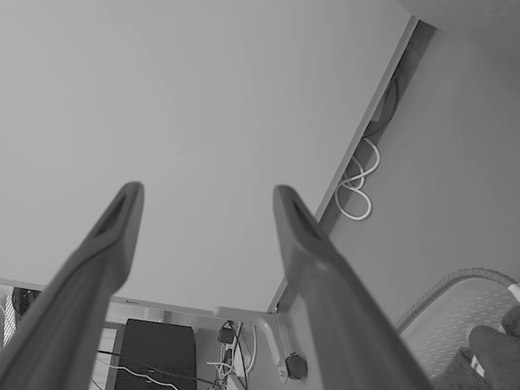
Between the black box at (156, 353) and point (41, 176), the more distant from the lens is the black box at (156, 353).
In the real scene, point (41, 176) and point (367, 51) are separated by 76.8 cm, point to point.
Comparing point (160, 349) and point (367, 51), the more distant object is point (160, 349).
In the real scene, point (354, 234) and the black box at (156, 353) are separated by 173.8 cm, point to point.
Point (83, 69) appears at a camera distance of 59.7 cm.
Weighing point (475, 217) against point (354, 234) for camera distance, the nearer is point (475, 217).
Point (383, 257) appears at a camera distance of 76.0 cm.
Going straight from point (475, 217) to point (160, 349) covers 205.4 cm.
